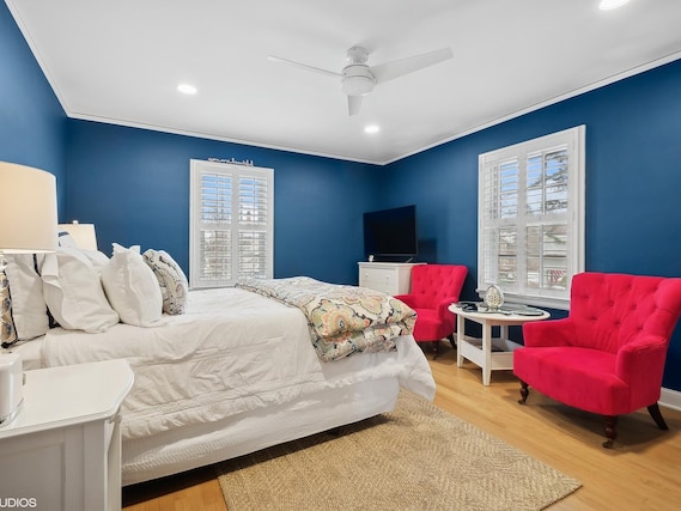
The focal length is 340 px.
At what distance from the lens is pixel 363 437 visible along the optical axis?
85.8 inches

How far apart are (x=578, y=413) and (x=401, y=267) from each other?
2445 mm

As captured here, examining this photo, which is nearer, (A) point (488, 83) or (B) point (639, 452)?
(B) point (639, 452)

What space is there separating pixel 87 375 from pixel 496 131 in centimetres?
436

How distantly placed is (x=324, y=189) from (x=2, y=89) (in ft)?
12.4

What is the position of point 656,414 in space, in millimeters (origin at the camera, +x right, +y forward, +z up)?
(2081, 2368, -1053)

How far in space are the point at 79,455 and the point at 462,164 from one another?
452 centimetres

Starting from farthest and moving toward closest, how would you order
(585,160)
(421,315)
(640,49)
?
(421,315) > (585,160) > (640,49)

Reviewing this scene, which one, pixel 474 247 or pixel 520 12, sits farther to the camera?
pixel 474 247

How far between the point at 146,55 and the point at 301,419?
2835mm

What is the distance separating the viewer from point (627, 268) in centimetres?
301

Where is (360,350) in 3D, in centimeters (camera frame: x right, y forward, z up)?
(12, 208, -57)

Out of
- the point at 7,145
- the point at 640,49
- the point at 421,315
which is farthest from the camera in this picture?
the point at 421,315

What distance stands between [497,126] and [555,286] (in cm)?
191

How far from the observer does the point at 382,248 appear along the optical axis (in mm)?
5090

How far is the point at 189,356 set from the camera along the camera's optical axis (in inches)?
65.3

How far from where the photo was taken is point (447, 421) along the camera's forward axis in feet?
7.90

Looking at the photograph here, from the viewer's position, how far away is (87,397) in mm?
1006

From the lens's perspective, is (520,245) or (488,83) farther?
(520,245)

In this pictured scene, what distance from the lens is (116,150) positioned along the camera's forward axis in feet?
12.4

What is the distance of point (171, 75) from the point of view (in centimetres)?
283

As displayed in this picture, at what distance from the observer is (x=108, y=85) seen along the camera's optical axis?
2975 mm

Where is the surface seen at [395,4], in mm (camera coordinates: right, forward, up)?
(329, 2093, 1528)
